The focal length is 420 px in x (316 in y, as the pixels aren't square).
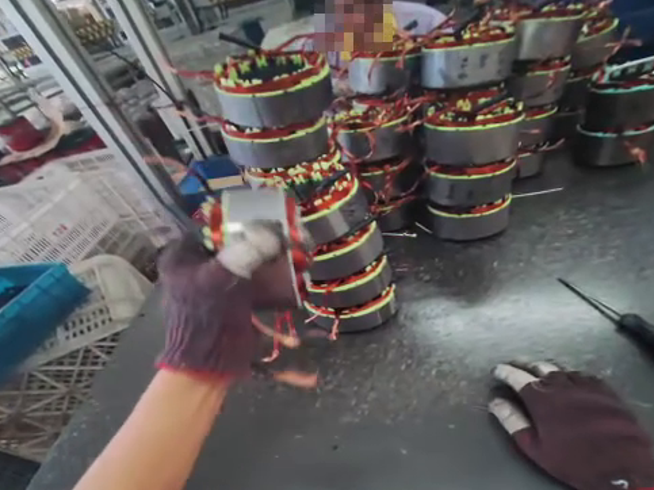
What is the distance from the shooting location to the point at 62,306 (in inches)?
28.03

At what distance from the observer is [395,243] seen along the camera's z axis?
27.90 inches

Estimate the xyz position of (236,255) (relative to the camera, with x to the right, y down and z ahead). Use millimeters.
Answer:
(-53, 10, 250)

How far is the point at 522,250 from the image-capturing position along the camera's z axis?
603 mm

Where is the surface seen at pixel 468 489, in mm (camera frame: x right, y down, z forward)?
(118, 268, 303)

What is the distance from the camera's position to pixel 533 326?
0.471 m

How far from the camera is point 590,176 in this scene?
75.0 centimetres

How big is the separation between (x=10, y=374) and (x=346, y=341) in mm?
552

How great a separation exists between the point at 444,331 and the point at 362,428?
18.1cm

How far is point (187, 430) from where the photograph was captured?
0.819ft

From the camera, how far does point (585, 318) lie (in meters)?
0.469

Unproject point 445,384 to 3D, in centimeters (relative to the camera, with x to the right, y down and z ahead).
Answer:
(12.5, 19.5, 41.8)

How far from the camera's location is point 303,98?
470mm

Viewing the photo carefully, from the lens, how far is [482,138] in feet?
1.790
